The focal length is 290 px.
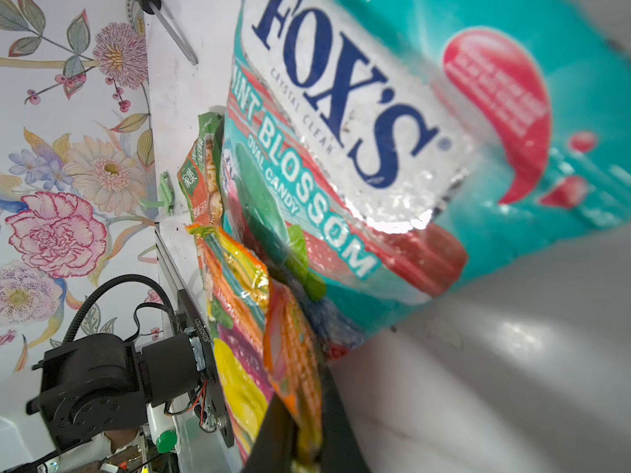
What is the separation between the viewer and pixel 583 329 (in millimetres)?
73

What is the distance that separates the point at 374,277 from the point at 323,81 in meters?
0.053

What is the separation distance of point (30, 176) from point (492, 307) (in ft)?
2.054

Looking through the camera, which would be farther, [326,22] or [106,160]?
[106,160]

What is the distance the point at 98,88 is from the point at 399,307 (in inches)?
22.86

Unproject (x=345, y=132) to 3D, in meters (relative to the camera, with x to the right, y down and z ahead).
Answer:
(0.008, -0.026, 0.076)

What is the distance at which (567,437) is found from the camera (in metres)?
0.080

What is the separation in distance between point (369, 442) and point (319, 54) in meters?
0.149

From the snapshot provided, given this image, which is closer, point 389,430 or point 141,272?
point 389,430

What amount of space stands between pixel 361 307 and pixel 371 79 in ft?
0.205

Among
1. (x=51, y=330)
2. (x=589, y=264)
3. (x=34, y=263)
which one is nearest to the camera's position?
(x=589, y=264)

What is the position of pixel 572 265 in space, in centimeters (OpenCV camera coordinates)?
(6.1, 0.6, 7.2)

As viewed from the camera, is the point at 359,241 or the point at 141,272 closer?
the point at 359,241

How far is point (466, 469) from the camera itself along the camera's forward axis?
10.3cm

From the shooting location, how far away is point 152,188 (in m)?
0.550

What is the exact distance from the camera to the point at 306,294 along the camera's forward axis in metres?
0.110

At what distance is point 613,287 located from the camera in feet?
0.222

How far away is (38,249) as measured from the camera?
47.9cm

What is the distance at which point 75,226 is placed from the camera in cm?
50.0

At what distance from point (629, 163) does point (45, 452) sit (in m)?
0.412

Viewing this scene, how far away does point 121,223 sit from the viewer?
54.2 cm

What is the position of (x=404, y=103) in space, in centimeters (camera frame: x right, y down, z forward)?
(2.0, -2.8, 6.4)

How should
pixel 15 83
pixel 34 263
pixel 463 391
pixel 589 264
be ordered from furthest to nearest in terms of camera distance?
1. pixel 34 263
2. pixel 15 83
3. pixel 463 391
4. pixel 589 264
